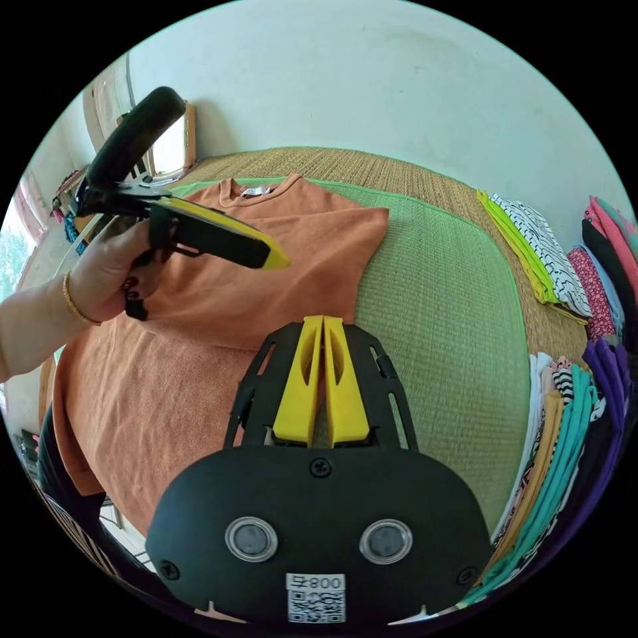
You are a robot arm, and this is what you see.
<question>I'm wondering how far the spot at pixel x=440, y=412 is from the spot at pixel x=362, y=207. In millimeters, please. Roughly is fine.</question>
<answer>333</answer>
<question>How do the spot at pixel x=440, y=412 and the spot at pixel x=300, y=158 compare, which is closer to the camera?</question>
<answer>spot at pixel x=440, y=412</answer>
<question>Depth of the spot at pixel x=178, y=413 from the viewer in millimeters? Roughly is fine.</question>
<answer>157</answer>
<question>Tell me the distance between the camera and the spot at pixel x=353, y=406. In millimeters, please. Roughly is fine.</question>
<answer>68</answer>
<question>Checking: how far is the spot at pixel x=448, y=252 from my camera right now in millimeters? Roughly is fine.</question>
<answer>256</answer>
